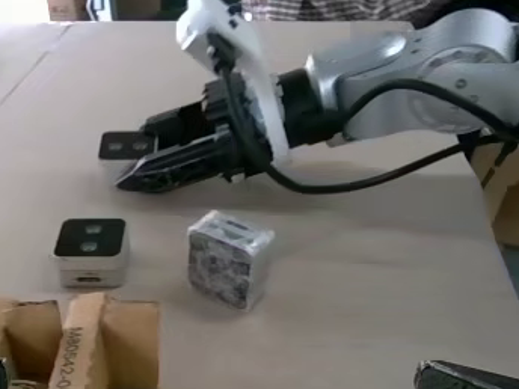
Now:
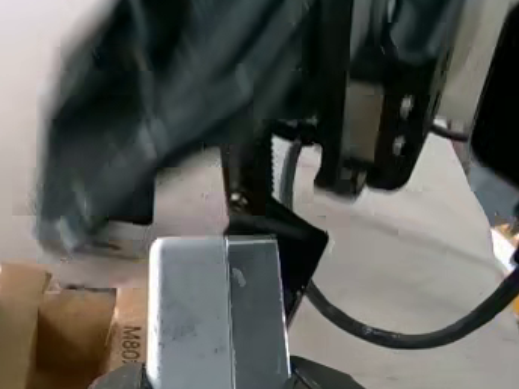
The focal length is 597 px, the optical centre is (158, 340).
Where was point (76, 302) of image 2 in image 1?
[28, 315]
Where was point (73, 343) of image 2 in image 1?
[36, 348]
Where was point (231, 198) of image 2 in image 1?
moved
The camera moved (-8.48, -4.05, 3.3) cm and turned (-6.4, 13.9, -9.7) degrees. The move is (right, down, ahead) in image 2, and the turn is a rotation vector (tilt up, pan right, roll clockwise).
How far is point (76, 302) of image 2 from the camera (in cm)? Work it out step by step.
Match in image 1: (28, 315)
Lens distortion: small
Corrected for the turn = (28, 315) rotated by (6.4, -13.9, 9.7) degrees = (-125, 205)
Parallax in x = -125 − 76 = -201 px
Pixels from centre = -125 − 158 = -283 px
Depth = (focal length × move right − pixels from centre × move ahead) / parallax = (597 × (-8.48) − (-283) × 3.3) / (-201) = (-5062.56 − (-933.9)) / (-201) = -4128.66 / (-201) = 20.5 cm
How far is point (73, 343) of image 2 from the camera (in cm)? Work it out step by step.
Match in image 1: (36, 348)
Lens distortion: small
Corrected for the turn = (36, 348) rotated by (6.4, -13.9, 9.7) degrees = (-121, 243)
Parallax in x = -121 − 73 = -194 px
Pixels from centre = -121 − 158 = -279 px
Depth = (focal length × move right − pixels from centre × move ahead) / parallax = (597 × (-8.48) − (-279) × 3.3) / (-194) = (-5062.56 − (-920.7)) / (-194) = -4141.86 / (-194) = 21.3 cm
